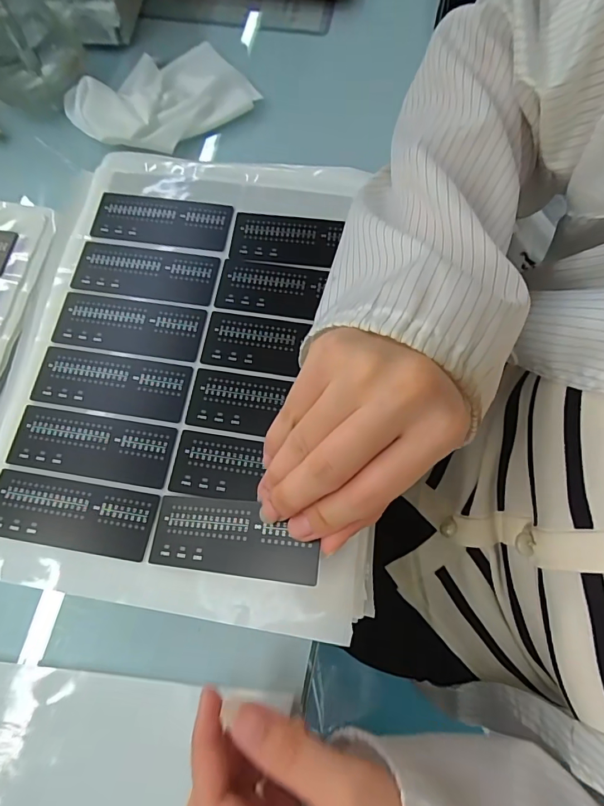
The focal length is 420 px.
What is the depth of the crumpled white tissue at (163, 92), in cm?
35.6
